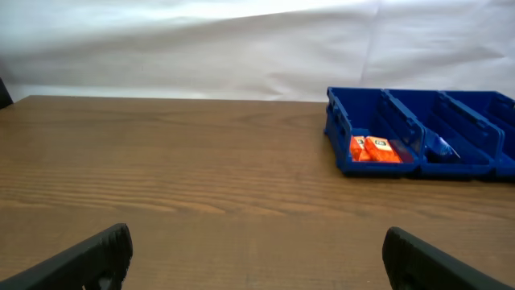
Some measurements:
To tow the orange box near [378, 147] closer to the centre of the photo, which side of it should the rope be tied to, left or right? left
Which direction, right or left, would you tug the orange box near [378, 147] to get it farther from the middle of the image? right
